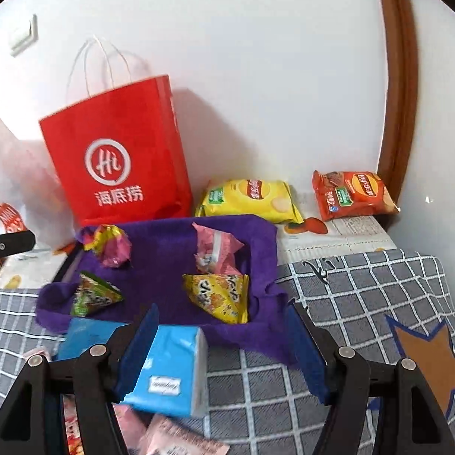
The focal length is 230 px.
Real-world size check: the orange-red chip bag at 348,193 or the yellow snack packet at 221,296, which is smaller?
yellow snack packet
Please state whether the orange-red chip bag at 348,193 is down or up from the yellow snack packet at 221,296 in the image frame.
up
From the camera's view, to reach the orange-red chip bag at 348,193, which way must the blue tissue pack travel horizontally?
right
